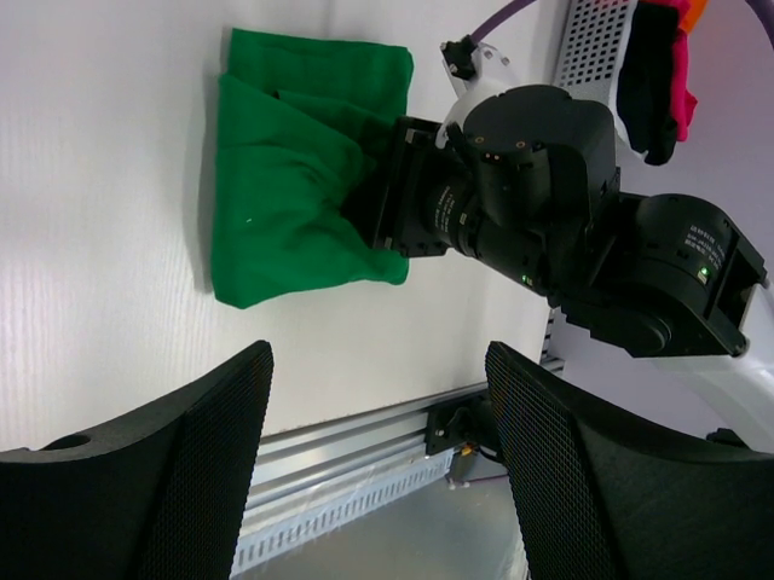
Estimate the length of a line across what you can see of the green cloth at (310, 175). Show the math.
Physical span: about 19.6 cm
Opposite edges: (308, 289), (314, 41)
Apparent span = sqrt((314 - 308)^2 + (289 - 41)^2) = 248 px
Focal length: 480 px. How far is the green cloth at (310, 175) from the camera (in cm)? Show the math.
Depth = focal length * physical span / apparent span = 480 * 19.6 / 248 = 37.9 cm
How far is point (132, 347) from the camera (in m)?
0.34
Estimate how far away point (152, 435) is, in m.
0.08
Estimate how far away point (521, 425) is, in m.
0.11
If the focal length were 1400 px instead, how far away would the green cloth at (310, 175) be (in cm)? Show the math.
Depth = focal length * physical span / apparent span = 1400 * 19.6 / 248 = 110.6 cm
